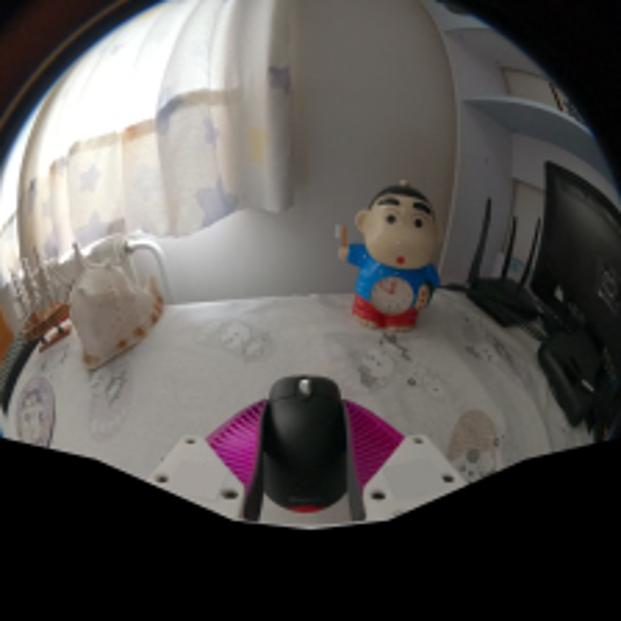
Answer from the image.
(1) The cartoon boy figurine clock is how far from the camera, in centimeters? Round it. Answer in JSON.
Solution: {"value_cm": 33}
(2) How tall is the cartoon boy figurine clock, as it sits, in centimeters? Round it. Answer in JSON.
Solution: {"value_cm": 21}
